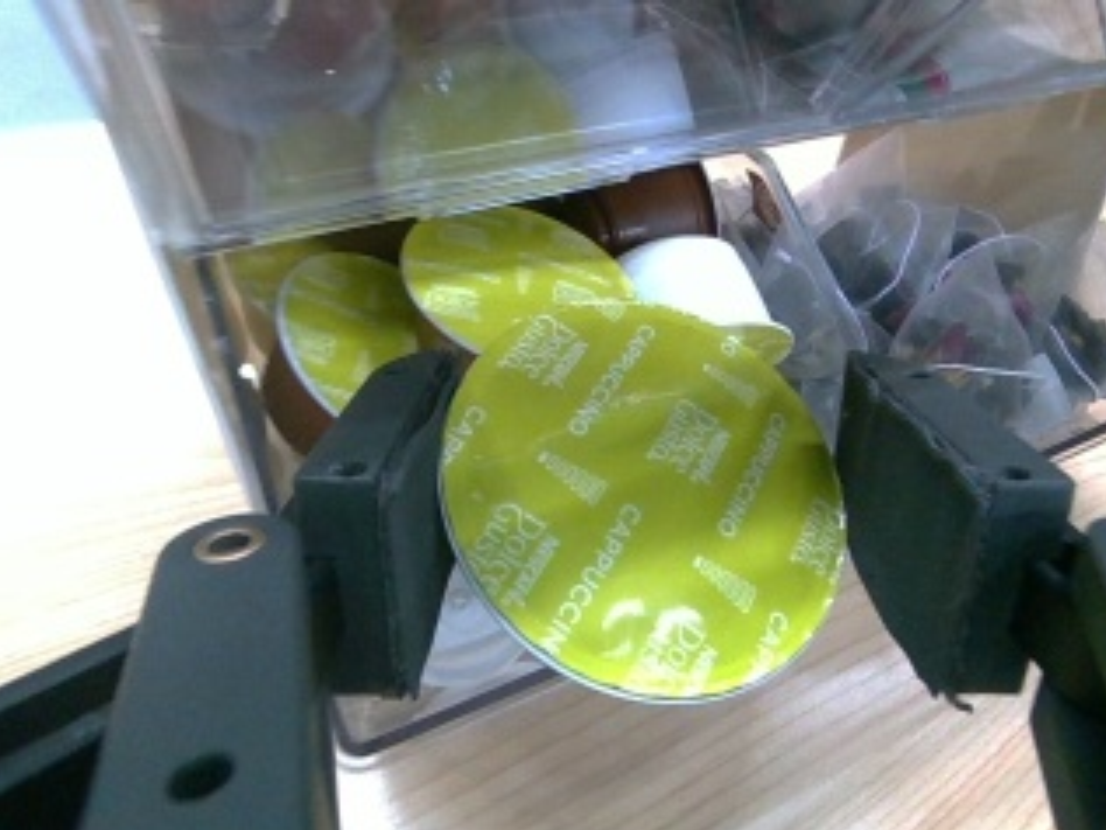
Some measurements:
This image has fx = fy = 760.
The span of the green-lidded coffee capsule from edge to edge is 0.045 metres.
In camera coordinates, the green-lidded coffee capsule has a depth of 0.082 metres.
